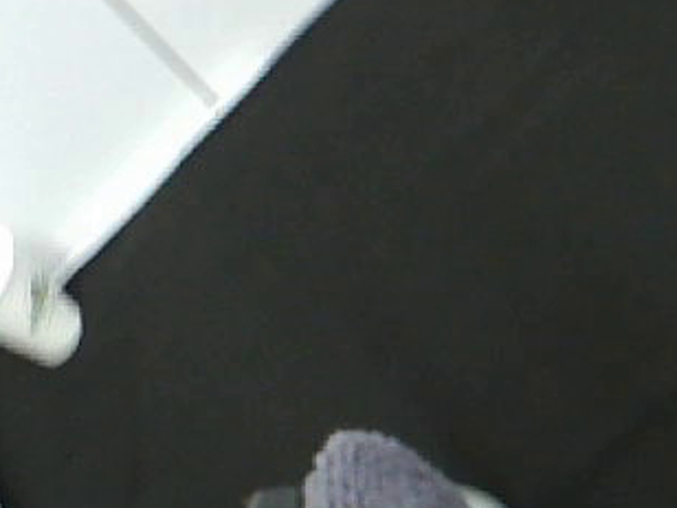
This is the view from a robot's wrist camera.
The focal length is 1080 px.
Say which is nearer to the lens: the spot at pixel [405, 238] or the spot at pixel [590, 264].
The spot at pixel [590, 264]
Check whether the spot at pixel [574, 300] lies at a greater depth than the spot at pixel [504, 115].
No
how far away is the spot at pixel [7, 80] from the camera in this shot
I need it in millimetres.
About 844 millimetres
